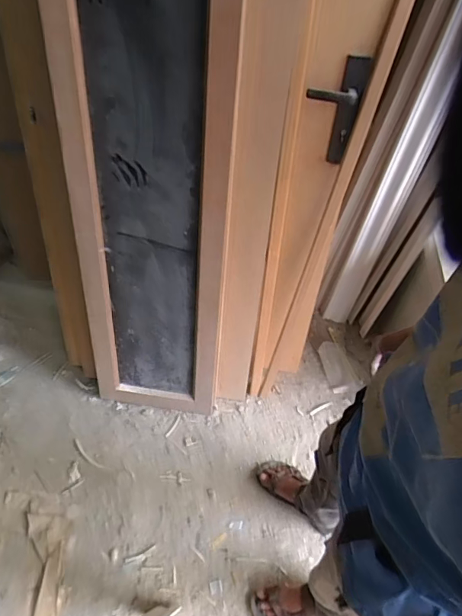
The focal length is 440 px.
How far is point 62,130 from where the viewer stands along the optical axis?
1.110m

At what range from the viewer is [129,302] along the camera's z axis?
131.8 centimetres

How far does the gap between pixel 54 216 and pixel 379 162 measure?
96.9 centimetres

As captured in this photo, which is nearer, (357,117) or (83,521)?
(357,117)

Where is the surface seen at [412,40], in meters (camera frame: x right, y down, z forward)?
(0.419, -0.617, 1.008)

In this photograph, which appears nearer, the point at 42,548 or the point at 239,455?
the point at 42,548

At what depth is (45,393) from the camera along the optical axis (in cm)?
162.2

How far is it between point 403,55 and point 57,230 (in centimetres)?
104.4

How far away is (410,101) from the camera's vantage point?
1155mm

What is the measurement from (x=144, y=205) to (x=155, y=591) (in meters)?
1.066

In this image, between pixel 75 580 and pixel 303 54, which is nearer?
pixel 303 54

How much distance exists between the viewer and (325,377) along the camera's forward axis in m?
1.705

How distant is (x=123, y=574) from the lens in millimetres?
1252

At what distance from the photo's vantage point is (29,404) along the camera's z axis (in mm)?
1576

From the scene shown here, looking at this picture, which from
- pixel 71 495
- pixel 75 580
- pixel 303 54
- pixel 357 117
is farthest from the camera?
pixel 71 495

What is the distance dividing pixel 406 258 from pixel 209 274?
0.696m

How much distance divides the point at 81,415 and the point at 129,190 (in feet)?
2.830

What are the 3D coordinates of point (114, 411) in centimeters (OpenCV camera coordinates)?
(-41.9, 37.2, 157.7)

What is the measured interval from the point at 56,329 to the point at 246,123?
119.5cm

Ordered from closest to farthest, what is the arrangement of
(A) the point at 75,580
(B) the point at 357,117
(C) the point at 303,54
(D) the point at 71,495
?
(C) the point at 303,54 < (B) the point at 357,117 < (A) the point at 75,580 < (D) the point at 71,495

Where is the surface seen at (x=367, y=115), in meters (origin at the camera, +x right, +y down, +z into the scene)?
(0.345, -0.489, 1.111)

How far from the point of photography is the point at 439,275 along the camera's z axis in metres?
1.381

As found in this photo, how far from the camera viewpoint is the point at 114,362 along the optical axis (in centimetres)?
149.9
